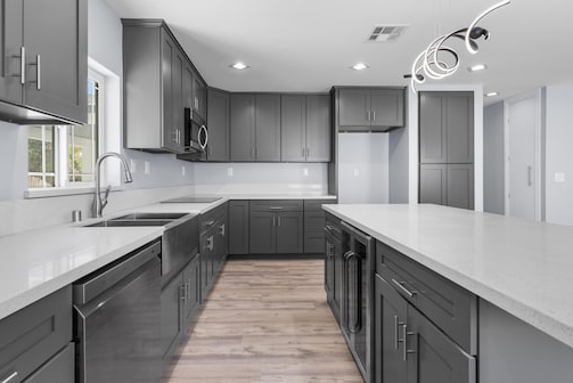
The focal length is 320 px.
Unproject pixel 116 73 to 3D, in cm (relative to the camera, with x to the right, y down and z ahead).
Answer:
(-133, -93, 241)

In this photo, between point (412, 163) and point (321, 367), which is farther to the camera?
point (412, 163)

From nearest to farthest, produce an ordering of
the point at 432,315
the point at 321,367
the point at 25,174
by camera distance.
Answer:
the point at 432,315 → the point at 25,174 → the point at 321,367

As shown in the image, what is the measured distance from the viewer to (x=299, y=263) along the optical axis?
4345 millimetres

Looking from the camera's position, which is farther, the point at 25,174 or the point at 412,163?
the point at 412,163

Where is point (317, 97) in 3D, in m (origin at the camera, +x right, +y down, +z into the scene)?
(0.47, -1.47, 4.86)

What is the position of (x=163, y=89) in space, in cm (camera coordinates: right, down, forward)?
(-102, -84, 255)

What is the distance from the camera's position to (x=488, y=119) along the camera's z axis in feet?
19.8

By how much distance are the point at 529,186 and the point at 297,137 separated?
154 inches

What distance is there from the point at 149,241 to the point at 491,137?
6.42 metres

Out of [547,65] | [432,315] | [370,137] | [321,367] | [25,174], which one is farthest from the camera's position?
[370,137]

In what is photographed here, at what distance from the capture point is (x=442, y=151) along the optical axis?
4605 mm

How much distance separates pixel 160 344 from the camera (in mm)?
1575

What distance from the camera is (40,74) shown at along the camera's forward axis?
113cm

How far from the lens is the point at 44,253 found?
42.0 inches

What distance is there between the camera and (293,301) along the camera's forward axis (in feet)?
9.86

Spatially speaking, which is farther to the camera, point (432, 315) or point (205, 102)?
point (205, 102)

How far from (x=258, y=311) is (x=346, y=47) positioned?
2641mm

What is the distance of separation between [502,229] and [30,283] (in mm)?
1760

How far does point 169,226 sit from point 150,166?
1539 millimetres

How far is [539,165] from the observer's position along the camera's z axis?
4983 millimetres

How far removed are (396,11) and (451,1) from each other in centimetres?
38

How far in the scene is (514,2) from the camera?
7.69 ft
